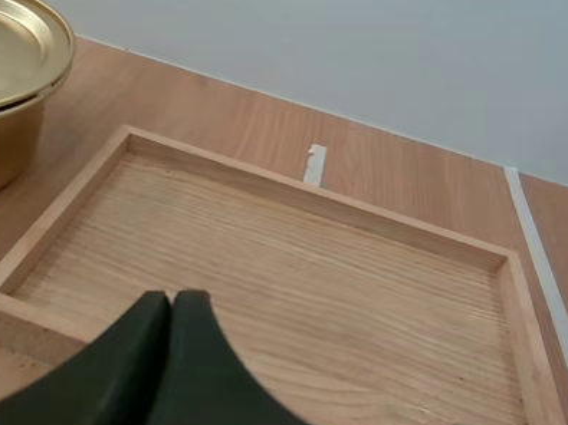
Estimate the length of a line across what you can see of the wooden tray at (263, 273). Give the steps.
Actual size ≈ 26.0 cm
Opposite edges: (27, 234), (560, 407)
Size in pixels = √((560 − 27)² + (407 − 234)²) = 560 px
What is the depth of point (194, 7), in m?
0.467
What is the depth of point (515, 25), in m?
0.415
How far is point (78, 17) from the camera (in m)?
0.498
